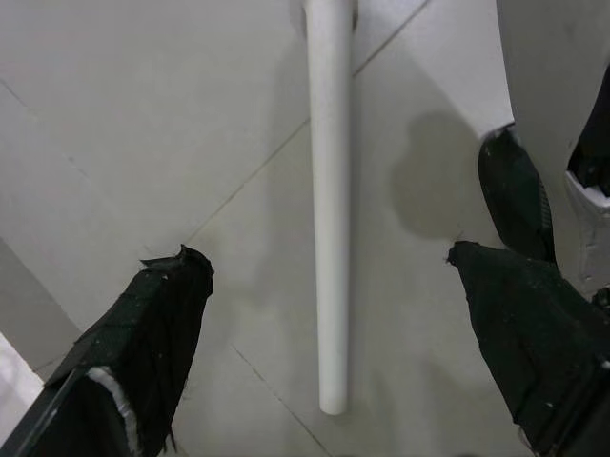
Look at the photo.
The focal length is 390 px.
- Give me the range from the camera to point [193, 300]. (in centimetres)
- 8.7 cm
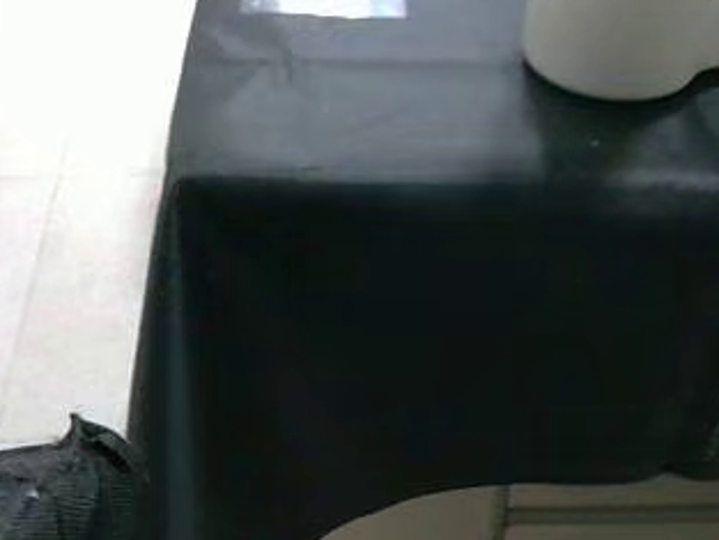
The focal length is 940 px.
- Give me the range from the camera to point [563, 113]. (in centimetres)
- 27.8 cm
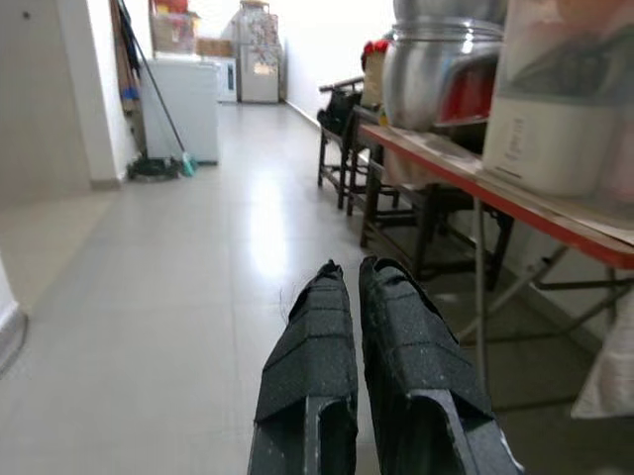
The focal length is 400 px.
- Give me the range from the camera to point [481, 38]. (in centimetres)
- 94.7 cm
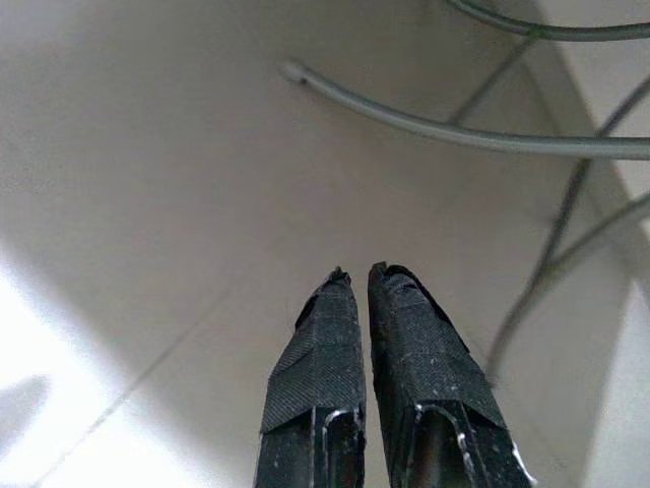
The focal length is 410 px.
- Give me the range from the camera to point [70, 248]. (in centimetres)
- 36.0 cm
